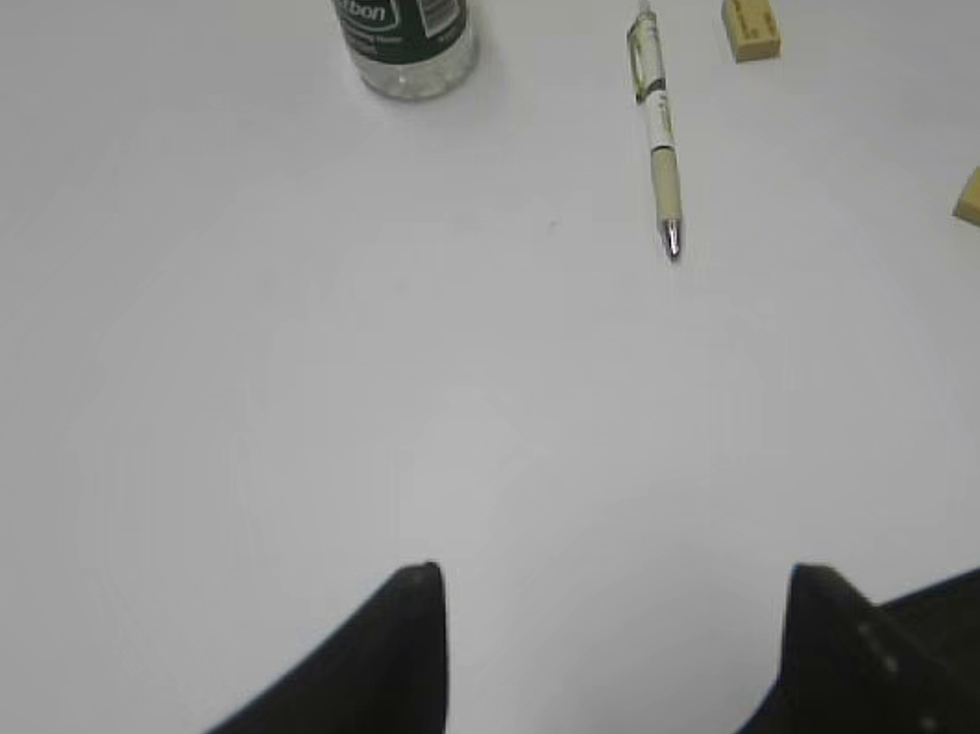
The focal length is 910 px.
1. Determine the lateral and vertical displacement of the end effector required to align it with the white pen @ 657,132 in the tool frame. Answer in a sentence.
The gripper should go 1.0 inches to the right and 1.3 inches up.
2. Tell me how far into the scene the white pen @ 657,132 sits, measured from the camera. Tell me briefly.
The depth at the white pen @ 657,132 is 16.1 inches.
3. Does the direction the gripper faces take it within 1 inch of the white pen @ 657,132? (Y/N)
N
